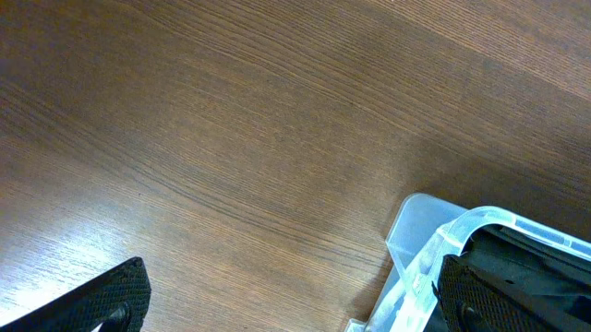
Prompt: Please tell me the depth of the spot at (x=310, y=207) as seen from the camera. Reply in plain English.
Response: The spot at (x=310, y=207) sits about 13.2 inches away.

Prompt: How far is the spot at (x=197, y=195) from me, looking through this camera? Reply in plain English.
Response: 13.1 inches or so.

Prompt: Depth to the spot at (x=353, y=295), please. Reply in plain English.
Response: Its depth is about 13.8 inches.

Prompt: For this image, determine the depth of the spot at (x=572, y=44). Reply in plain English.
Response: The camera is 12.2 inches from the spot at (x=572, y=44).

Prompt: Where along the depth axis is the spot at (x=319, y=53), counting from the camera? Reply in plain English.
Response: Roughly 12.2 inches.

